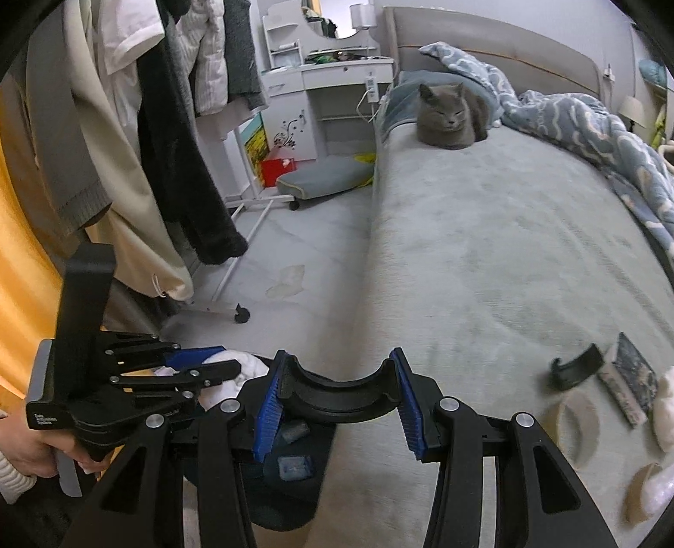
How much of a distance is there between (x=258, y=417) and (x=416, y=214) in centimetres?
30.1

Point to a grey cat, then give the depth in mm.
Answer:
(452,116), 421 mm

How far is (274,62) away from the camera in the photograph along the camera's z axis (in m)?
1.235

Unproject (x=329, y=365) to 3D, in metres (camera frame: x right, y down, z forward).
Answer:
(-0.020, 0.230, 0.636)

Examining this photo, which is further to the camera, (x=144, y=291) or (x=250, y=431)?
(x=144, y=291)

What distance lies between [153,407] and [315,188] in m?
1.169

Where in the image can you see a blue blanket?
[598, 129]

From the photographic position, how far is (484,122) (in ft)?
1.687

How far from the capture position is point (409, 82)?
74.2 centimetres

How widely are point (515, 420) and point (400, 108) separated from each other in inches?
35.89

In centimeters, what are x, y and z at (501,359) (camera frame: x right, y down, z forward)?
(11.8, 6.0, 15.6)

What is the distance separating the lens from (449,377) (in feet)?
0.521

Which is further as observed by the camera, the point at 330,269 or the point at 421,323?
the point at 330,269

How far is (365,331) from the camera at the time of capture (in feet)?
0.782

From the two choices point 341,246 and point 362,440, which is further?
point 341,246

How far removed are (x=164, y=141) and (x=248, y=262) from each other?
657mm

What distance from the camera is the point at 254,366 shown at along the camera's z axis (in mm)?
215

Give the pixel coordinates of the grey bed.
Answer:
(491, 254)

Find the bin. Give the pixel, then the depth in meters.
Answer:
(293, 487), 0.409 meters

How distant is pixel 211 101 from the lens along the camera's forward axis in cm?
67.1

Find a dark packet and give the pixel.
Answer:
(628, 379)

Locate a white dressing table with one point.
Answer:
(331, 82)

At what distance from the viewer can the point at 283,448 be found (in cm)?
47.4
